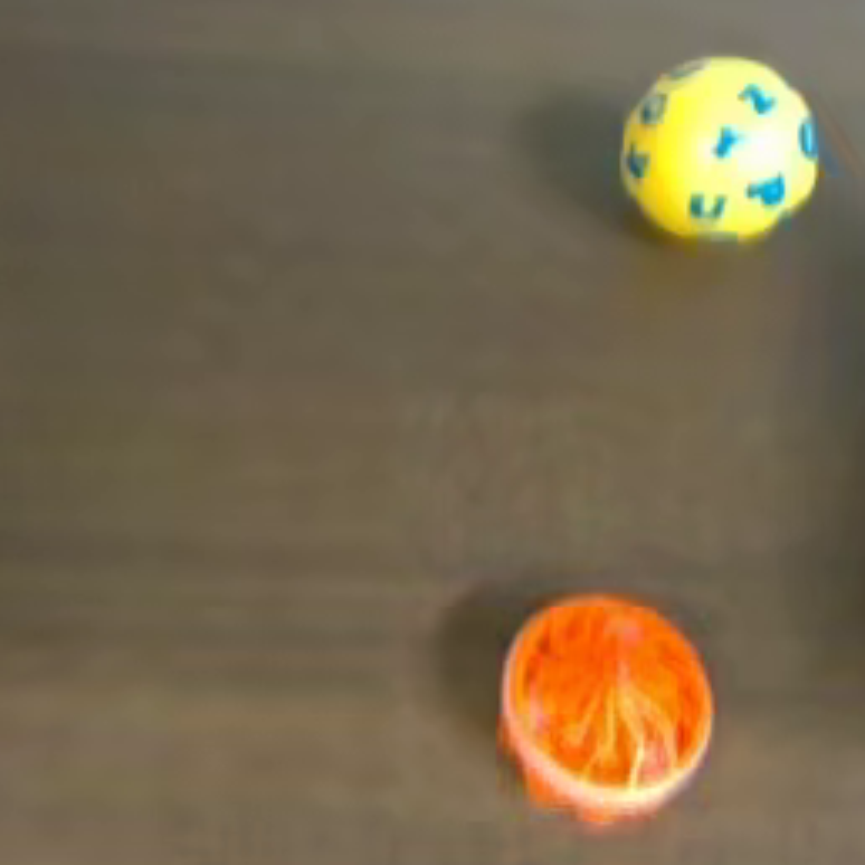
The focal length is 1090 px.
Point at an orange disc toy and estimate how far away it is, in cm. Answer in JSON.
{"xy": [608, 709], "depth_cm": 26.4}
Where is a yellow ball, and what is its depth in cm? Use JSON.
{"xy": [719, 149], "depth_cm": 35.8}
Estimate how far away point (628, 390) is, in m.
0.361
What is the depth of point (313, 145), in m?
0.431
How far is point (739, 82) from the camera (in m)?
0.363
